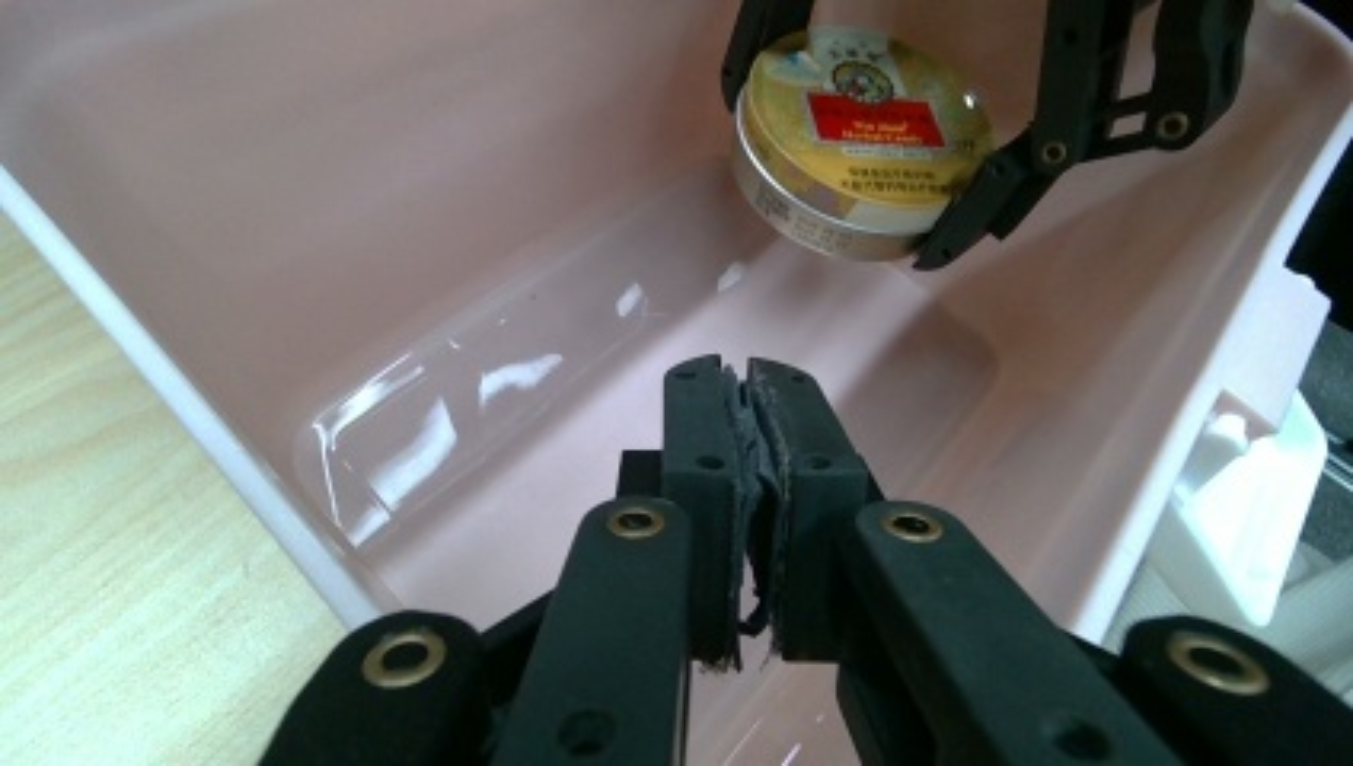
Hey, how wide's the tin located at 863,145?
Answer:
62 millimeters
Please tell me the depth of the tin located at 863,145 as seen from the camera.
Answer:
180 millimeters
